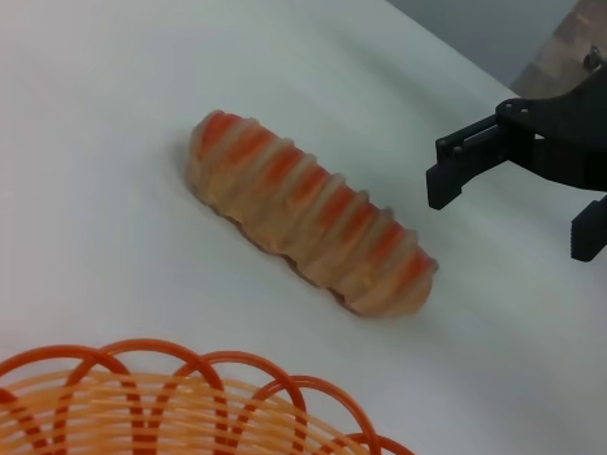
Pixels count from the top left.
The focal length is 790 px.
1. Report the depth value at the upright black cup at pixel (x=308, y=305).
no upright black cup in this image
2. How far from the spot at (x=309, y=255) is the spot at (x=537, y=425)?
13.9 cm
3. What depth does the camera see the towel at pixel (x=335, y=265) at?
no towel in view
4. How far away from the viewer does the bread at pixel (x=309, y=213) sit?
36.8 cm
